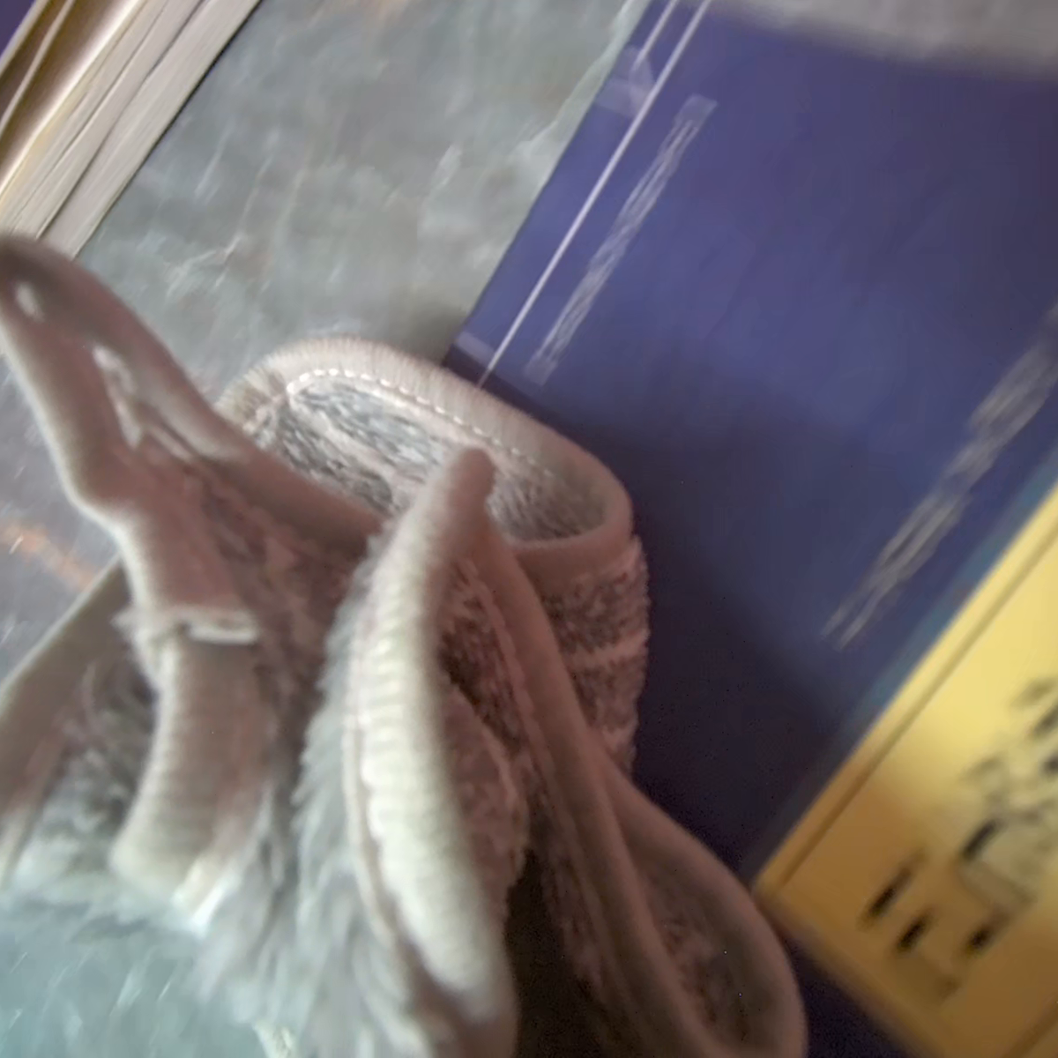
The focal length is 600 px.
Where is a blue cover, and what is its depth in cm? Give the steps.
Pixel: (811, 233)
Endpoints: (590, 113), (1042, 495)
Span in pixels = sqrt((1042 - 590)^2 + (495 - 113)^2) = 592 px
True span ≈ 9.7 cm
Depth = focal length * true span / span in pixels = 600 * 9.7 / 592 = 9.8 cm
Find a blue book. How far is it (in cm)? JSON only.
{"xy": [917, 314], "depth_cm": 8.5}
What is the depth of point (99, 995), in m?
0.15
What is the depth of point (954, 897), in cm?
7.5
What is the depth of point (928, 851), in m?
0.08
